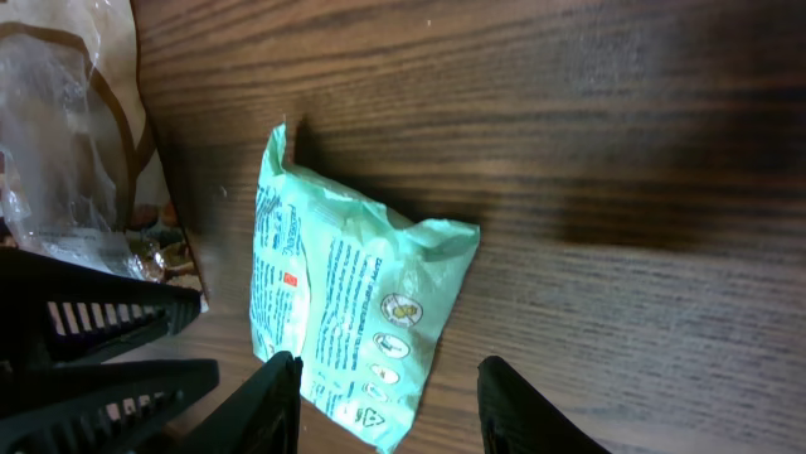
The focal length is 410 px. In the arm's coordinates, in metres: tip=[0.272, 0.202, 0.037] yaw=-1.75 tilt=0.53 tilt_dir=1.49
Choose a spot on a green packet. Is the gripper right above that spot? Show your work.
Green packet: pixel (359, 270)
Where the gripper would land: (454, 301)
Gap right in the image ≈ -0.027 m
Gap up in the image ≈ 0.007 m
Image right, in the arm's axes = (cos(yaw), sin(yaw)) = (cos(-1.75), sin(-1.75)) = (-0.178, -0.984)
Image up, in the arm's axes = (-sin(yaw), cos(yaw)) = (0.984, -0.178)
Move = gap right * image right + gap up * image up = -0.027 * (-0.178, -0.984) + 0.007 * (0.984, -0.178) = (0.012, 0.025) m
Target = tip + move = (0.272, 0.202) + (0.012, 0.025) = (0.284, 0.227) m
Distance to move = sqrt(0.012^2 + 0.025^2) = 0.028 m
Lined up (within 0.02 m)? 0.028 >= 0.02, so no
